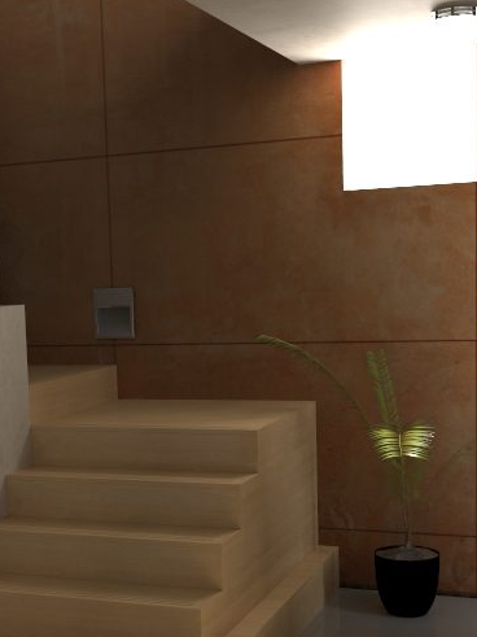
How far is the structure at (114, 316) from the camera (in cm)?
602.9
